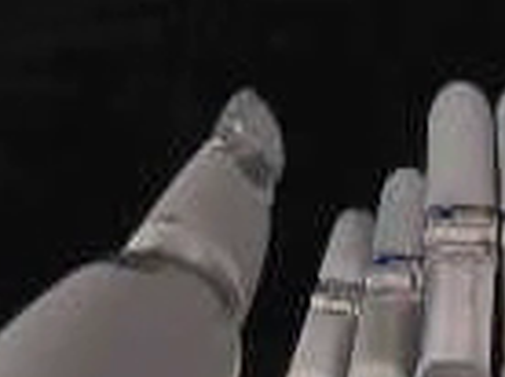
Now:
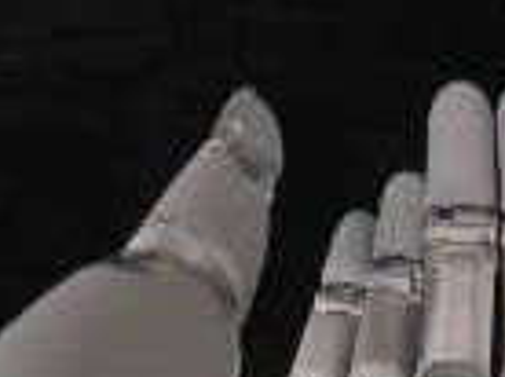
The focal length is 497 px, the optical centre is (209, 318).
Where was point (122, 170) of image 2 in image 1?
[145, 148]
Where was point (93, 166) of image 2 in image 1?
[115, 144]
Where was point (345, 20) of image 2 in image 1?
out of view
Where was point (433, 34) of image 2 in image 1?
[450, 13]
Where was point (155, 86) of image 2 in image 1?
[176, 65]
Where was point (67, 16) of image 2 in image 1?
out of view
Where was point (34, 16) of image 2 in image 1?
out of view
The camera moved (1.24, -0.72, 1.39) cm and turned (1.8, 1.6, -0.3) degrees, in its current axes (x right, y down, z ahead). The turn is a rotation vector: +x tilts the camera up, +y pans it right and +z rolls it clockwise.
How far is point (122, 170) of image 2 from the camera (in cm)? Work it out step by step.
Same point in image 1: (145, 148)
Lens distortion: too large to triangulate
Depth by eye ≈ 74.7 cm
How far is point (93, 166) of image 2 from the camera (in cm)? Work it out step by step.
Same point in image 1: (115, 144)
Lens distortion: too large to triangulate
Depth by eye ≈ 75.6 cm
